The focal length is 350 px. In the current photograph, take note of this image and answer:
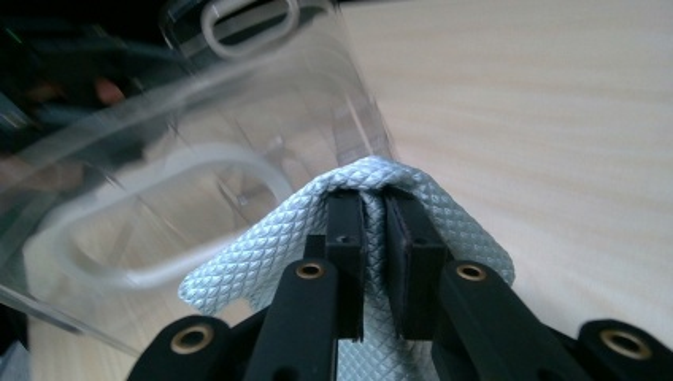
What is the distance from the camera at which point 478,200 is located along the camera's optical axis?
214 mm

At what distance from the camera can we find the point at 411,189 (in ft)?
0.308

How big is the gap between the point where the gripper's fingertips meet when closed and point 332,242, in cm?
4.1

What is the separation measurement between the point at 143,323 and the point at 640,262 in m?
0.305

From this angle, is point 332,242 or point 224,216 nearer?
point 332,242

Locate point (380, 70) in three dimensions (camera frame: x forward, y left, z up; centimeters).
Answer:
(39.1, -5.0, 13.6)

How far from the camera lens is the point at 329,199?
0.092m

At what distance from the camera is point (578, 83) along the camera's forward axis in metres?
0.251

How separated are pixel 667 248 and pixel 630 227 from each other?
0.015 meters

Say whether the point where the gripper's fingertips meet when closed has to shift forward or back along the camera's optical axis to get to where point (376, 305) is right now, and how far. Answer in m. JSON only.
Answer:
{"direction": "back", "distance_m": 0.023}

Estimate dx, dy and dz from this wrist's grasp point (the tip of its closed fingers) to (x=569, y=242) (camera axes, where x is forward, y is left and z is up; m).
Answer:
(0.062, -0.109, -0.020)

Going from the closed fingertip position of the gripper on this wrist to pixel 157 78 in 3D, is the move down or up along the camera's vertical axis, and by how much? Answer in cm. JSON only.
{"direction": "up", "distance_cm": 8.3}

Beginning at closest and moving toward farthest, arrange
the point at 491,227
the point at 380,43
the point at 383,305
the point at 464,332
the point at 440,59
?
the point at 464,332 < the point at 383,305 < the point at 491,227 < the point at 440,59 < the point at 380,43

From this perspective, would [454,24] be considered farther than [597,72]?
Yes

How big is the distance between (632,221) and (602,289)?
0.042 meters

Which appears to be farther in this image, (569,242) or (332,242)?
(569,242)

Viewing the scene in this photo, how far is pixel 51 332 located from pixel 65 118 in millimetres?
232

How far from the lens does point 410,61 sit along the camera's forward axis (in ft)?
1.242

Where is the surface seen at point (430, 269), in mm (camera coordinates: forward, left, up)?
(71, -19, -16)

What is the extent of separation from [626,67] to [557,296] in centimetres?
19.1

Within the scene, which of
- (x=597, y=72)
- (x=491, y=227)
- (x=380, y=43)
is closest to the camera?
(x=491, y=227)

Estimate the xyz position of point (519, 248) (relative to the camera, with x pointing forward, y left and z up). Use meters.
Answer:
(0.182, -0.097, -0.031)

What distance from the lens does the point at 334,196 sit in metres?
0.094

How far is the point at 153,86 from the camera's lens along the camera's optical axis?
0.238m

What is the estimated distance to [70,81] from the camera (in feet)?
0.682

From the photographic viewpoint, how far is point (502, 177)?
219 mm

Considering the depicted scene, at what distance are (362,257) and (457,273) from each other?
0.062 feet
